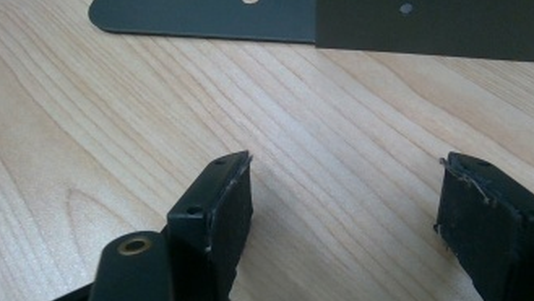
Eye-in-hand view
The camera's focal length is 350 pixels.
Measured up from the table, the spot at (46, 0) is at 0 millimetres.
